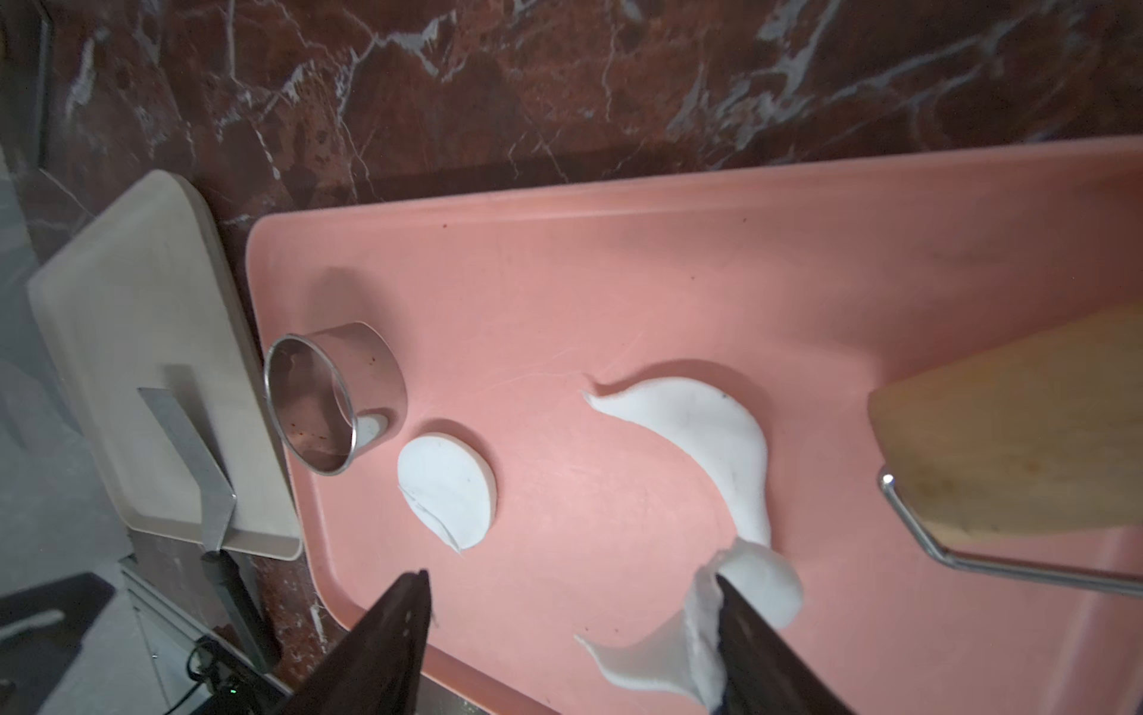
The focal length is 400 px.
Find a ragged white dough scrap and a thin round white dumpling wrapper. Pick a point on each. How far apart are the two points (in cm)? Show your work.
Ragged white dough scrap: at (680, 408), depth ≈ 15.3 cm
Thin round white dumpling wrapper: at (446, 480), depth ≈ 21.6 cm
Offset across the image ≈ 11.5 cm
Depth offset = 21.6 − 15.3 = 6.3 cm
Distance = √(offset across the image² + depth offset²) = √(11.5² + 6.3²) = 13.1 cm
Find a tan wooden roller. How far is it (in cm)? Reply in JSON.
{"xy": [1009, 435], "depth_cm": 8.7}
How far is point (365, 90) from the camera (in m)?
0.19
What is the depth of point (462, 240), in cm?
18.3
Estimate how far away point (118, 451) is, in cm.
45.2
